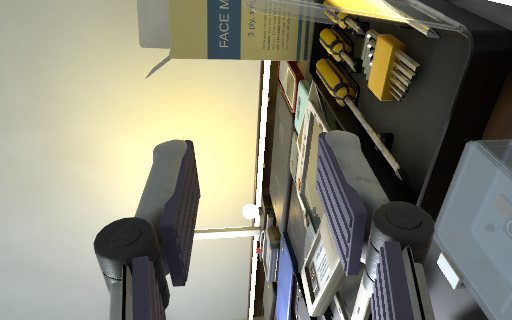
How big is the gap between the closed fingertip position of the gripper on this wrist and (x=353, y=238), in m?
0.04

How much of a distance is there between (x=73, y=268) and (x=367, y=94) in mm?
940

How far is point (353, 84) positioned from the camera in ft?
1.01

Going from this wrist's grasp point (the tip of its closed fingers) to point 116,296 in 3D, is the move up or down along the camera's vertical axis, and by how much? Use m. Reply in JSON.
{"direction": "down", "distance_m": 0.022}

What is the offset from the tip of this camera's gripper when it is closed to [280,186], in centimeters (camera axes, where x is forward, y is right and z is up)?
(43.1, 3.3, -2.8)

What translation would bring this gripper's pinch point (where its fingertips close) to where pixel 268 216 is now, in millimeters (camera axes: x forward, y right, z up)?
(489, 18, -78)

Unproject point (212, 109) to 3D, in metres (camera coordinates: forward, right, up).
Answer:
(0.809, -0.086, 0.100)

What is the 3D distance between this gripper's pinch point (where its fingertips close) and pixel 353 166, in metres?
0.03

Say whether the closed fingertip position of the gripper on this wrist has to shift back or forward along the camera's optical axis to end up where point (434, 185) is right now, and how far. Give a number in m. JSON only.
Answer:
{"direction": "forward", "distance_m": 0.048}

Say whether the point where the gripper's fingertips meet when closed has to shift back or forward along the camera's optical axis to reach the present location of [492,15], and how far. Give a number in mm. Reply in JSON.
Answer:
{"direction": "forward", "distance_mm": 24}

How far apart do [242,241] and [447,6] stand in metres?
0.89

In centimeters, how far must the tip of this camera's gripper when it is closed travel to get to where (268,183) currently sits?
54.5

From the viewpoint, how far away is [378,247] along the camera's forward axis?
0.334ft

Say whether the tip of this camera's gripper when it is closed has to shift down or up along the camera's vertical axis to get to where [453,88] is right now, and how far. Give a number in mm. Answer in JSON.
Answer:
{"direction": "up", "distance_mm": 42}

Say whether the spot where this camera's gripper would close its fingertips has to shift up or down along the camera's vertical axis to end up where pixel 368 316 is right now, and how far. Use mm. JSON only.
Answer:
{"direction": "down", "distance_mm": 92}

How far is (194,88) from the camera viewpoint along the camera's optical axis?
0.78 m

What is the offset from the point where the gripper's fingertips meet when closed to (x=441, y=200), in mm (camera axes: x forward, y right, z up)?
(54, 85, -10)

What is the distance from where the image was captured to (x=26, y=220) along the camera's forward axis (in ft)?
2.95

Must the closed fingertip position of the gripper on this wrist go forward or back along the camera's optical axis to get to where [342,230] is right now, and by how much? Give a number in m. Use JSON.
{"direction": "back", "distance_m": 0.018}

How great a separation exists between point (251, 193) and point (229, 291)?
34.4 cm
